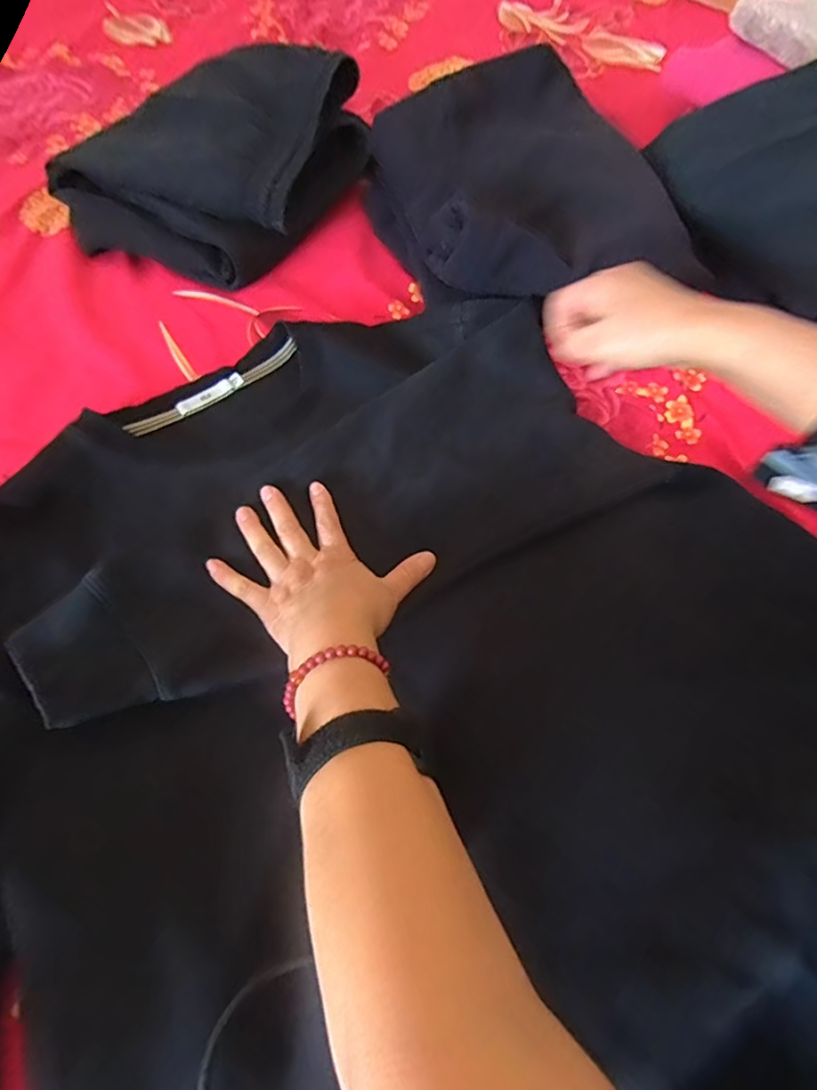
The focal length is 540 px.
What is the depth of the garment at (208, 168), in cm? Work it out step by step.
Endpoints: (78, 246), (358, 67)
Real span: about 36.9 cm
Span in the image = sqrt((358 - 78)^2 + (246 - 67)^2) = 332 px
Distance = focal length * real span / span in the image = 540 * 36.9 / 332 = 60.0 cm
